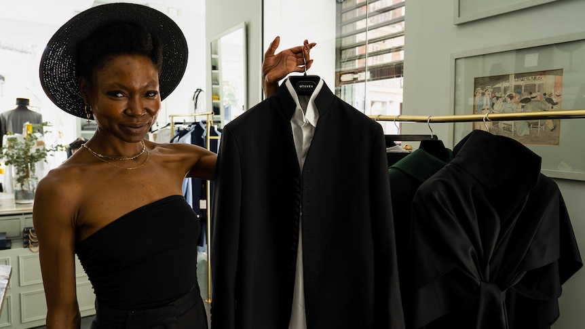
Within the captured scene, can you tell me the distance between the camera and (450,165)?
111 centimetres

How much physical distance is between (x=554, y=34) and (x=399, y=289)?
999 millimetres

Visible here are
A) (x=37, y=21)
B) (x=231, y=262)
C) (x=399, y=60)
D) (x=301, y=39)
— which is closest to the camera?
(x=231, y=262)

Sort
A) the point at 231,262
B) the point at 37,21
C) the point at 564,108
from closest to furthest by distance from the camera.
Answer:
the point at 231,262, the point at 564,108, the point at 37,21

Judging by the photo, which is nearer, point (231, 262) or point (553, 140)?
point (231, 262)

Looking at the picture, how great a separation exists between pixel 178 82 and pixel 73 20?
0.35 m

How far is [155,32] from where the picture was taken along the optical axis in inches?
44.4

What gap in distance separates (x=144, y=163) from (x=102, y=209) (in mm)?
162

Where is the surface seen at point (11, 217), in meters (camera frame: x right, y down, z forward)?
(-2.00, 0.38, 3.00)

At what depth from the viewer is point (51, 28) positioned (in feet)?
19.6

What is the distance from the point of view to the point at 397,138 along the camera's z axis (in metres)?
1.43

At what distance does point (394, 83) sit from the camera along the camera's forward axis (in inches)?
107

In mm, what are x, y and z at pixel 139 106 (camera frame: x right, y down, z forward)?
(-347, -131, 959)

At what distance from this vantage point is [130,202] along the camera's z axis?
1.03m

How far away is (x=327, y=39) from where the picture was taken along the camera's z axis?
10.7 ft

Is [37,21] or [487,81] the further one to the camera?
[37,21]

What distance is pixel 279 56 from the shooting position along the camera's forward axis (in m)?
1.17

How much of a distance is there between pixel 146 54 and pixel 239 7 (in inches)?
112

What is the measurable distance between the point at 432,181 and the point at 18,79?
637 cm

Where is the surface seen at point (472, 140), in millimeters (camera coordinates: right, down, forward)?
(489, -64, 1146)

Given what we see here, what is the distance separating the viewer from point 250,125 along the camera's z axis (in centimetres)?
110

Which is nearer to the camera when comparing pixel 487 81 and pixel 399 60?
pixel 487 81

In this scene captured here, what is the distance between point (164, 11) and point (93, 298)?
4041 mm
